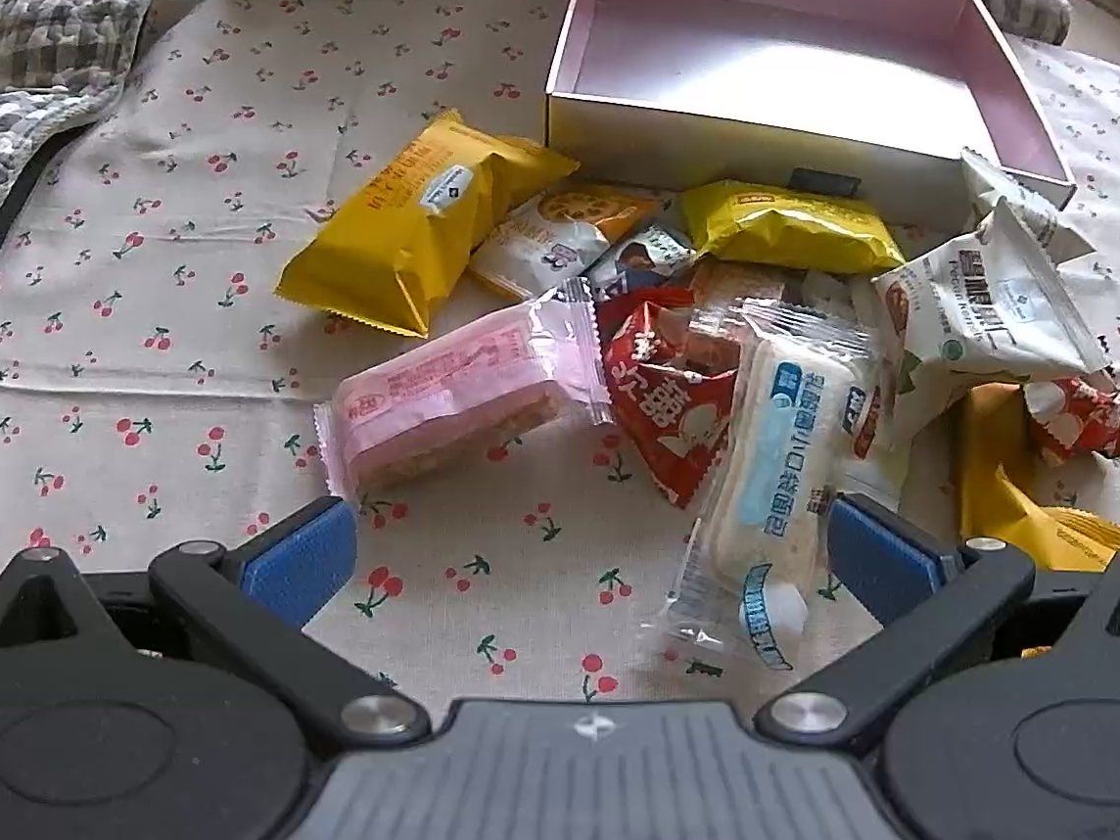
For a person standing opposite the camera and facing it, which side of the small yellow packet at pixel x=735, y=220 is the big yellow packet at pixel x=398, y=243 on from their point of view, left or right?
right

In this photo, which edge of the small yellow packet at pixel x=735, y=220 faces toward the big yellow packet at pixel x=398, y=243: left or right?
left

